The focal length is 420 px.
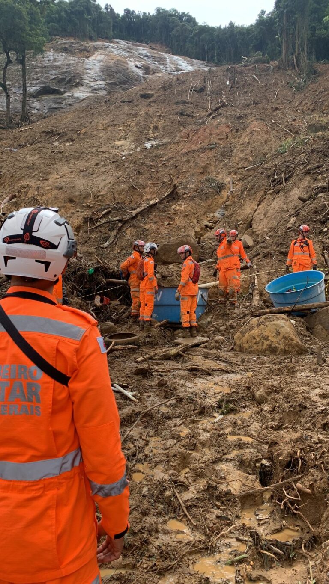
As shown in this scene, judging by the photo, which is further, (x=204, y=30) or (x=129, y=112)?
(x=204, y=30)

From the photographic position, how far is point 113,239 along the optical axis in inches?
611

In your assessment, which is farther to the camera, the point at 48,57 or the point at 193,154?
the point at 48,57

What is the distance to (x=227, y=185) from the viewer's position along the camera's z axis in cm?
1702

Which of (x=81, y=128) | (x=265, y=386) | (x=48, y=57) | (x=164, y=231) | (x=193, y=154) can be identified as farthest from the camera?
(x=48, y=57)

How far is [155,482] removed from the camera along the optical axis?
3.57 m

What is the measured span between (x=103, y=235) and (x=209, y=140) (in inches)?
310

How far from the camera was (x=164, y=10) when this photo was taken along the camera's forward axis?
45219mm

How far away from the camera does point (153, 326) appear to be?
8.63 metres

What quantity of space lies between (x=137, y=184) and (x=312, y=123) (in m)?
8.66

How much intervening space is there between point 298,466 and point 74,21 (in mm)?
44597

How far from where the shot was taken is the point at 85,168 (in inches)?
761

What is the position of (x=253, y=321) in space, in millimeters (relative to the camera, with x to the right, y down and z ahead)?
(1573, 521, 7336)

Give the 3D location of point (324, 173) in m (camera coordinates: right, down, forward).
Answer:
(5.63, -4.17, 14.70)

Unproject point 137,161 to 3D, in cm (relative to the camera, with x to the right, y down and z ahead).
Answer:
(-128, -615, 1959)

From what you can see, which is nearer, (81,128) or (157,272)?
(157,272)

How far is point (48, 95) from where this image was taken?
100 ft

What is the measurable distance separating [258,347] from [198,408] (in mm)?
2428

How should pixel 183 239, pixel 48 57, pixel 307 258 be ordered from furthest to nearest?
pixel 48 57
pixel 183 239
pixel 307 258

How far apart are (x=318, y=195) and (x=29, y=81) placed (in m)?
26.6

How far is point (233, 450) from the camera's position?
3.97 m

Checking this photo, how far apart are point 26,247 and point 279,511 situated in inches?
108

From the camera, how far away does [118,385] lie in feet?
18.6
